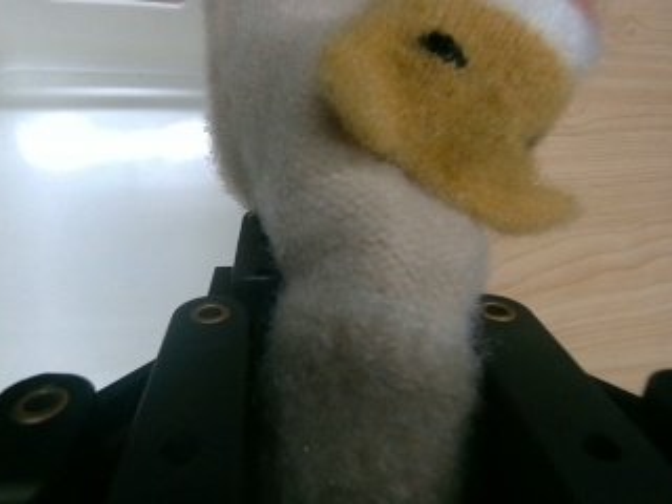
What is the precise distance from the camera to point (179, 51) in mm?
263

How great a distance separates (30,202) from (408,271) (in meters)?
0.249

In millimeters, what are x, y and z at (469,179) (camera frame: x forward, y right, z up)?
(74, 21, 11)

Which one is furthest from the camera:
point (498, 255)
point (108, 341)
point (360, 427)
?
point (498, 255)

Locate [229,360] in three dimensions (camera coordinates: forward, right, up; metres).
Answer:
(0.067, -0.016, -0.016)

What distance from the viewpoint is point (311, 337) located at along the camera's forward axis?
6.9 centimetres

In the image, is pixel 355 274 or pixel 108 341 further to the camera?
pixel 108 341

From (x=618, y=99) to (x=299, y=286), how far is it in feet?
1.334

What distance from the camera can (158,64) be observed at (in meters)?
0.265

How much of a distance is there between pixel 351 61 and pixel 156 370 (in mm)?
55

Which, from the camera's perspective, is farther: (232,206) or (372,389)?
(232,206)

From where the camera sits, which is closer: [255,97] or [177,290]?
[255,97]

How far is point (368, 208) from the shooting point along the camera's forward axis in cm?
7.1

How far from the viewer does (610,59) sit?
0.388 metres

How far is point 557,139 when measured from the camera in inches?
14.11

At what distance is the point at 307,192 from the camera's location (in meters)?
0.074

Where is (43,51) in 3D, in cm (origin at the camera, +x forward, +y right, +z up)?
(24.0, -16.6, 11.4)

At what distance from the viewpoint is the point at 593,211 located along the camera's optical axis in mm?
359

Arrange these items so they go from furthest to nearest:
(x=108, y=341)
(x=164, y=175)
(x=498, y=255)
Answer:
1. (x=498, y=255)
2. (x=164, y=175)
3. (x=108, y=341)

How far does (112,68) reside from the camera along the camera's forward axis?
0.842 ft

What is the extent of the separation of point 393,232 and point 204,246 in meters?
0.213

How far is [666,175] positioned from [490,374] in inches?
16.05

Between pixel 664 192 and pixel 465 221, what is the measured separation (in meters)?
0.393
